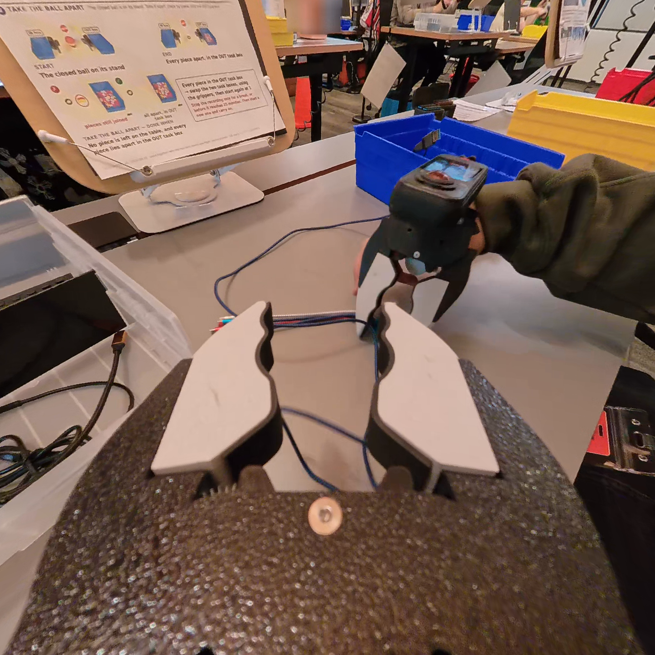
Query: How far from the camera would you say the spot at pixel (299, 389) is?
Result: 27.1 cm.
Query: How far from the camera would you say the spot at pixel (585, 472) is?
Result: 27.3 cm.
Query: How far from the camera would you say the spot at pixel (239, 296) is?
Result: 35.3 cm.
Query: How far from the camera would you say the spot at pixel (46, 444) is?
Result: 22.8 cm.
Query: How far from the camera would you say the spot at pixel (624, 171) is?
Result: 24.6 cm.
Query: How far from the camera would you say the spot at pixel (496, 613) is?
Result: 3.9 cm.
Query: What is the true 3D distance from the spot at pixel (496, 613) to the spot at pixel (624, 171)?
Result: 36.6 cm.
Query: How far away from the viewer does the spot at pixel (286, 114) sit?
Result: 45.3 cm.
